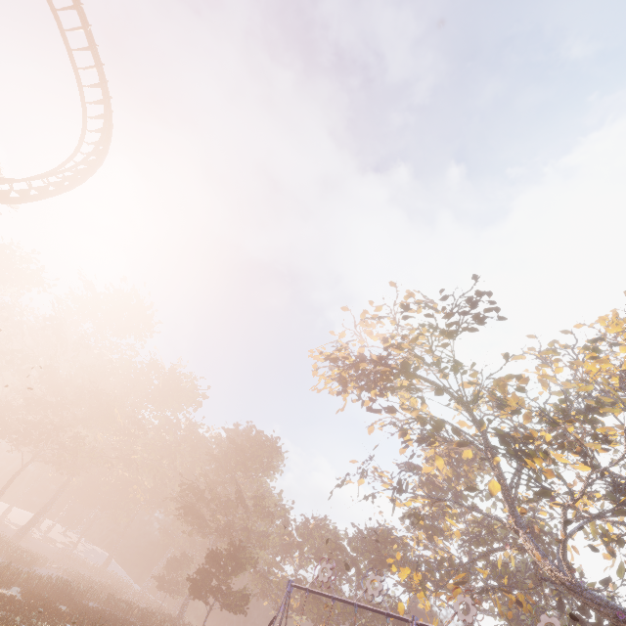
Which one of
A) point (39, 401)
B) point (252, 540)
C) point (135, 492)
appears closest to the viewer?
point (39, 401)

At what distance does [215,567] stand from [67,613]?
16867 mm

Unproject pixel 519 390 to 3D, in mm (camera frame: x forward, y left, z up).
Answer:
(17344, -11463, -4309)

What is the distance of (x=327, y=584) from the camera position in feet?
151

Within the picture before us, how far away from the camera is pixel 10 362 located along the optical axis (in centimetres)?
4544

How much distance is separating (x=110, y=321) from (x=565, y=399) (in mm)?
70659

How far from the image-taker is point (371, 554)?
4472 cm

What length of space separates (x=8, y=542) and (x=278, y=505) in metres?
35.2

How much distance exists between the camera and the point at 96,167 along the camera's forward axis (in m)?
19.1

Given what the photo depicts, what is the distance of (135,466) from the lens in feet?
193

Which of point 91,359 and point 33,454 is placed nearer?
point 33,454

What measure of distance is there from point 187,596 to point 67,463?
29.1 metres

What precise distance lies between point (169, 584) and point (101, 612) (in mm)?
25893

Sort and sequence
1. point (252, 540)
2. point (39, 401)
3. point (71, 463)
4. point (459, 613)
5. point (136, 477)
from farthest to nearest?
1. point (136, 477)
2. point (71, 463)
3. point (252, 540)
4. point (39, 401)
5. point (459, 613)

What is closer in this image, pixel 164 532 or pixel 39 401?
pixel 39 401

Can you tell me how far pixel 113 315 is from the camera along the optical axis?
204 feet

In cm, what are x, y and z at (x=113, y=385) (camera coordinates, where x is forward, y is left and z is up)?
(5766, 3667, -1342)

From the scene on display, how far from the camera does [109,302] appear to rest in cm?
6159

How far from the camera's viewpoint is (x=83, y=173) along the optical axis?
60.7 feet

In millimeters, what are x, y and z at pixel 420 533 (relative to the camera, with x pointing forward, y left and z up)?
(38531, -13185, -27152)

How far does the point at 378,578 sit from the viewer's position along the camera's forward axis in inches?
510

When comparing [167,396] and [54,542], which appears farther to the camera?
[54,542]

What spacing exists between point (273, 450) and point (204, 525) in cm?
1444
